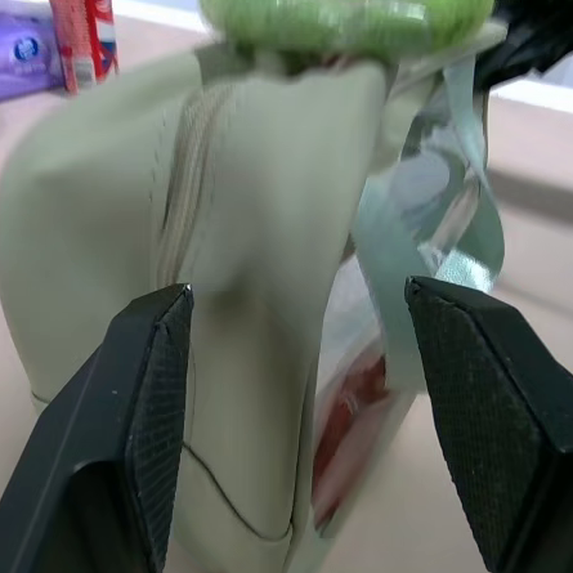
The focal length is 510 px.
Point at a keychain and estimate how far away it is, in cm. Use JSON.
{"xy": [345, 7], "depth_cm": 13.5}
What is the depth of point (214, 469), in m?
0.117
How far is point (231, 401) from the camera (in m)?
0.116
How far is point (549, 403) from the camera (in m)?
0.062
